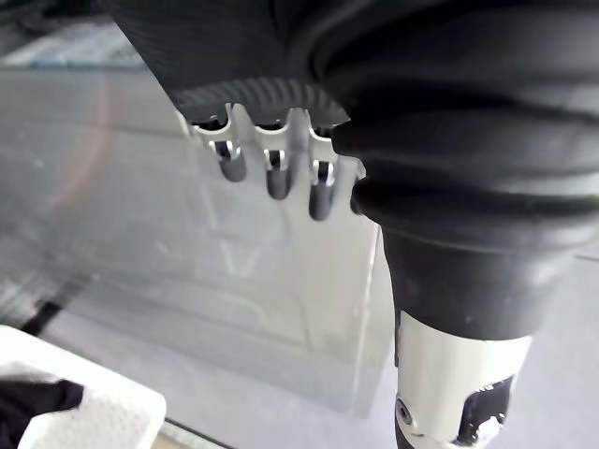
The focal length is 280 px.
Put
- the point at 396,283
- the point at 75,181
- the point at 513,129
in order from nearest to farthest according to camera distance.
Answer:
the point at 513,129, the point at 396,283, the point at 75,181

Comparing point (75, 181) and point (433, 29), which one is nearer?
point (433, 29)

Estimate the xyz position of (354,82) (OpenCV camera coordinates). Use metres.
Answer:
(0.010, -0.032, 0.061)

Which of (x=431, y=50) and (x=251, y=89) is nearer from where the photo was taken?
(x=431, y=50)

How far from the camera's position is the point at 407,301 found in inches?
2.45

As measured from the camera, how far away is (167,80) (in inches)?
3.51

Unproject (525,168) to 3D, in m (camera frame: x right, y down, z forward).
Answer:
(0.037, -0.011, 0.048)

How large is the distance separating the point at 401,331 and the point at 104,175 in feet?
0.947

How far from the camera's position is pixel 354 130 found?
65mm

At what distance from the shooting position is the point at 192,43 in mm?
73

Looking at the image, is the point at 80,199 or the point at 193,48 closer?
the point at 193,48

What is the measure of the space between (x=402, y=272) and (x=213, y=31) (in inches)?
2.87

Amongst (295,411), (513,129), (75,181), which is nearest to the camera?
(513,129)

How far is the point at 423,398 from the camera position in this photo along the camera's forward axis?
3.35 inches

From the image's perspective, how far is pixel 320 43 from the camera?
6.2 centimetres

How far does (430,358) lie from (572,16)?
0.222 ft

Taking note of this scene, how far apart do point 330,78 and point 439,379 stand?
3.02 inches

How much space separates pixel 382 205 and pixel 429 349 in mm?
35

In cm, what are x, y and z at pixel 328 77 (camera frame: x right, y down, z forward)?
(0.5, -3.5, 6.4)

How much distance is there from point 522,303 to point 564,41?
0.045 meters

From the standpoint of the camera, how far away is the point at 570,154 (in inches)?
1.86

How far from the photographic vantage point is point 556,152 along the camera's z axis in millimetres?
48

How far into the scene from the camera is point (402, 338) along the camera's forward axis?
0.241ft
